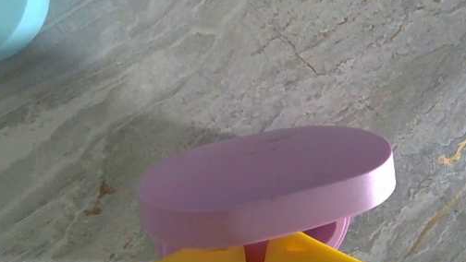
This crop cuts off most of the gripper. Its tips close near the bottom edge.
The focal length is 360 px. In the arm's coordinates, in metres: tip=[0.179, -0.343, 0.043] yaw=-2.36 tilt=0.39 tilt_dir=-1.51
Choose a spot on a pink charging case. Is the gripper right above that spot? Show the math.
Pink charging case: at (265, 183)
Going straight down, the gripper lands at: (229, 205)
Gap right in the image ≈ -0.002 m
Gap up in the image ≈ 0.025 m
Image right, in the arm's axes = (cos(yaw), sin(yaw)) = (cos(-2.36), sin(-2.36)) = (-0.710, -0.704)
Image up, in the arm's axes = (-sin(yaw), cos(yaw)) = (0.704, -0.710)
Move = gap right · image right + gap up · image up = -0.002 · (-0.710, -0.704) + 0.025 · (0.704, -0.710) = (0.019, -0.016) m
Target = tip + move = (0.179, -0.343) + (0.019, -0.016) = (0.198, -0.359) m
Length of the move = √(0.019² + (-0.016)²) = 0.025 m
Lined up (within 0.02 m)? 0.025 ≥ 0.02, so no
